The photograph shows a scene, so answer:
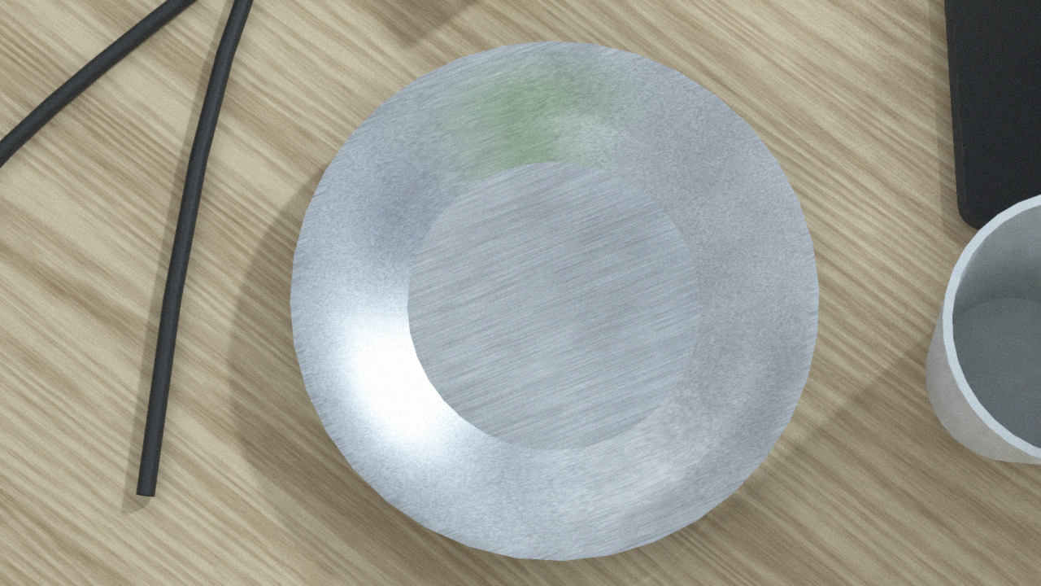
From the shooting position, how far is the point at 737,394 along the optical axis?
73.4 centimetres

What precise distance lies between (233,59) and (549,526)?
0.211 m

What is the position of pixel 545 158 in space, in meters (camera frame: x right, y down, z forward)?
(0.009, -0.049, 0.760)

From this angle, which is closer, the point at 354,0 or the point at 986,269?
the point at 986,269

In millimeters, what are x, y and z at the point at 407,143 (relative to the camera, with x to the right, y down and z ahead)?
(-41, -54, 750)

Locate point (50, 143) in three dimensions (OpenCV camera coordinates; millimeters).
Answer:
(-173, -55, 766)

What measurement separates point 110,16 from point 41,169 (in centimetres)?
6.3

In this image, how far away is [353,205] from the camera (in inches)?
29.31

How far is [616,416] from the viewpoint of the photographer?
2.434 feet

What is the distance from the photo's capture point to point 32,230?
0.760m

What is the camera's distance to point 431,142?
752 millimetres

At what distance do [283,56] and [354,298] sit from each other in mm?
99

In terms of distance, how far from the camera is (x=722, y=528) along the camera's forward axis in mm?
738

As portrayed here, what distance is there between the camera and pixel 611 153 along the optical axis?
29.85 inches

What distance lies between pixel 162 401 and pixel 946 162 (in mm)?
298

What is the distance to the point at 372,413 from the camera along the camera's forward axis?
28.79 inches

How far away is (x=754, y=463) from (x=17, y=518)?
26.2cm

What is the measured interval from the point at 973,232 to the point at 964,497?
9.7 cm

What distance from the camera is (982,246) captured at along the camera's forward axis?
664 mm

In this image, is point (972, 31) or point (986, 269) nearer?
point (986, 269)
